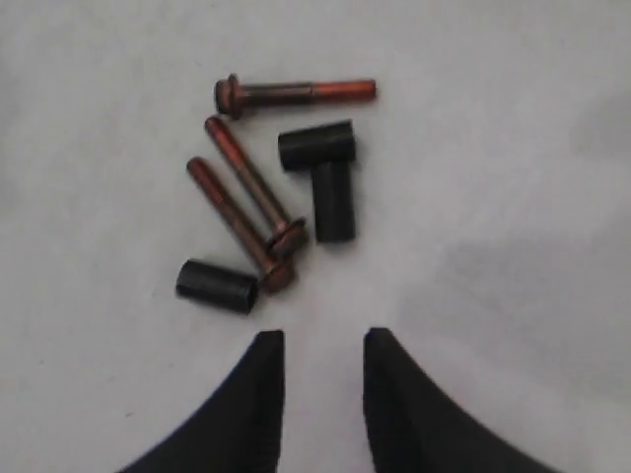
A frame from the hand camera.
The z-distance from the camera to the spot at pixel column 579, row 116 is 21.8 cm.
The image puts the spot at pixel column 439, row 260 at a depth of 22.1 cm.
The camera sees the spot at pixel column 48, row 227 at a depth of 24.0 cm.
The spot at pixel column 579, row 116 and the spot at pixel column 439, row 260 are 8.9 cm apart.
Relative to the camera, the spot at pixel column 549, row 268 sits at a depth of 21.7 cm.
The estimated depth of the spot at pixel column 13, row 314 from the camera is 23.9 cm.
